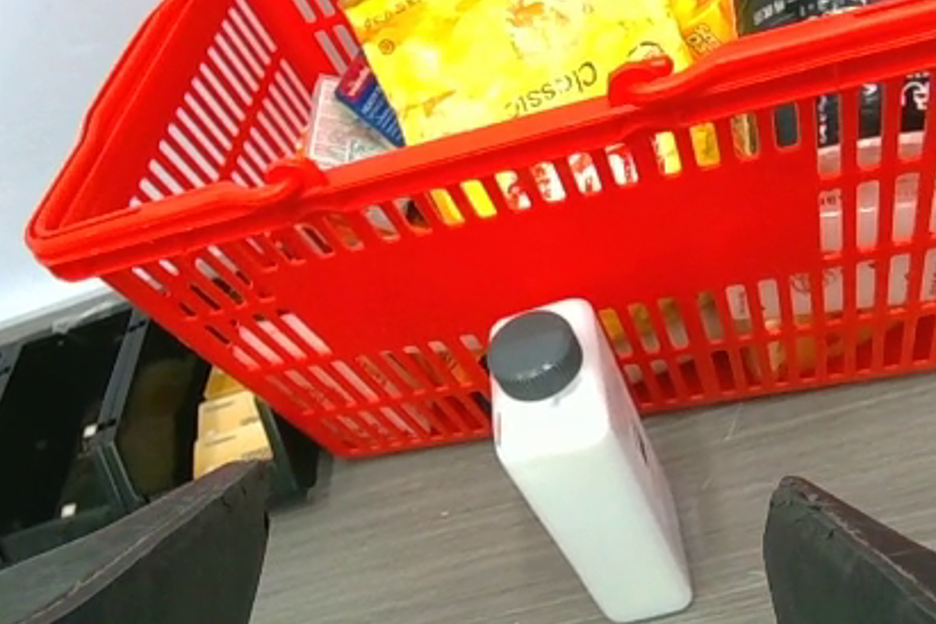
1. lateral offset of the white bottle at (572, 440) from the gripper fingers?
Right: 19 mm.
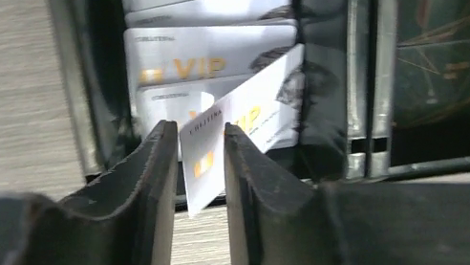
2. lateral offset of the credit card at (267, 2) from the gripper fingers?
Right: 35 mm.
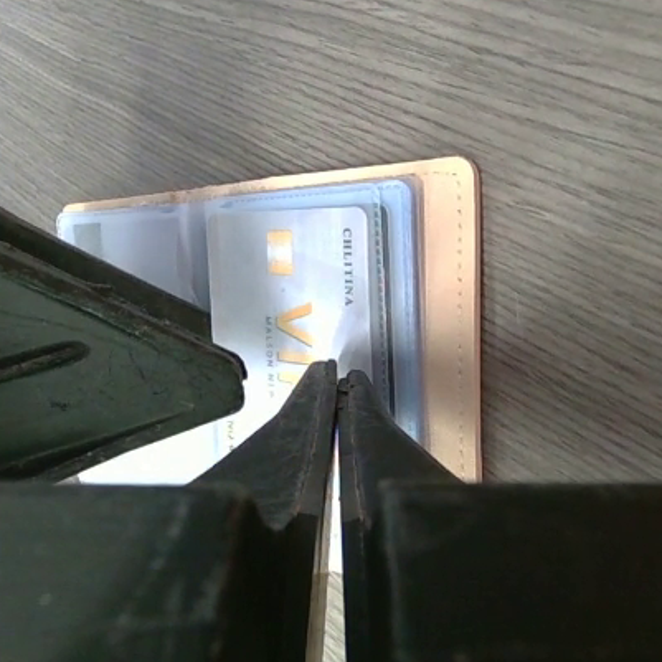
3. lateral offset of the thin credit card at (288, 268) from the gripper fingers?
Left: 12 mm.
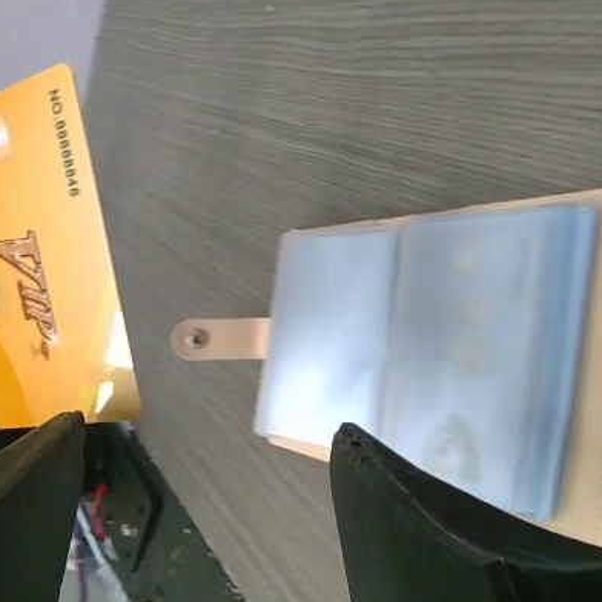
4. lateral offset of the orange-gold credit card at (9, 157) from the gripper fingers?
Left: 49 mm.
